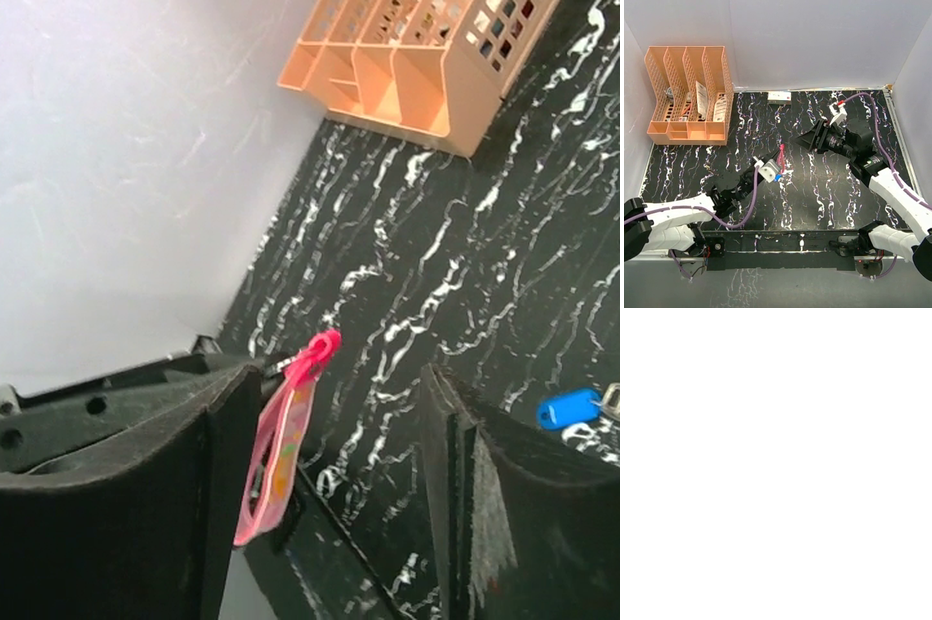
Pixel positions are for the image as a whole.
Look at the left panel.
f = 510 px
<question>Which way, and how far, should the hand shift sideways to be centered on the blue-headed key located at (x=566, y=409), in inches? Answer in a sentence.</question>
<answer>Taken left-right from the claw, the blue-headed key located at (x=566, y=409) is located 6.0 in to the right.</answer>
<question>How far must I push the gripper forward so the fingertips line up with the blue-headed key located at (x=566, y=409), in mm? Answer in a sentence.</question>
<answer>Along where the gripper points, the separation between its tips and the blue-headed key located at (x=566, y=409) is 94 mm.</answer>
